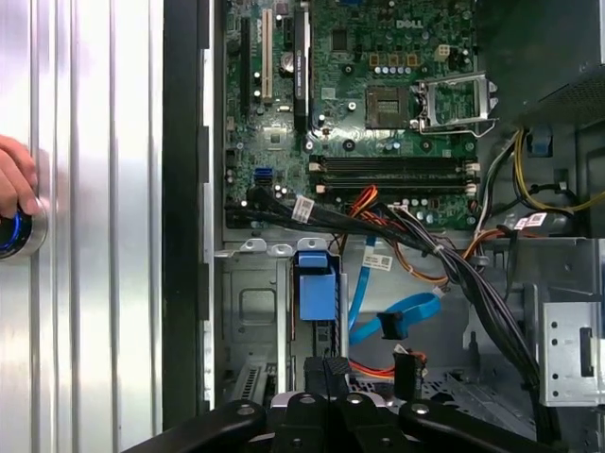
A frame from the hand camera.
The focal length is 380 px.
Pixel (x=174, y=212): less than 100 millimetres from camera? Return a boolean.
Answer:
false
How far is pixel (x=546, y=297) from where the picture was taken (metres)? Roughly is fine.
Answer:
0.26 metres
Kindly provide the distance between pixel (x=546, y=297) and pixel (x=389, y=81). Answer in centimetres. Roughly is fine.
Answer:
24 centimetres
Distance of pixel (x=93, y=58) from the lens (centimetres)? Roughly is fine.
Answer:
38 centimetres
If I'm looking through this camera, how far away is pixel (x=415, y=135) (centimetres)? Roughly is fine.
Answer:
36 centimetres
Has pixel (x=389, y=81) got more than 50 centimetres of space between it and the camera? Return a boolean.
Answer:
false
